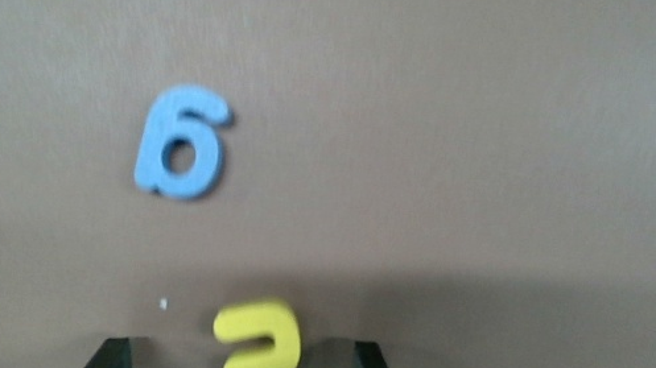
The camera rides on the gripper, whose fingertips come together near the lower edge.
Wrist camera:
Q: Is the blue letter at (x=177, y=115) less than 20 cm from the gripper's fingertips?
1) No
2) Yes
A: 2) Yes
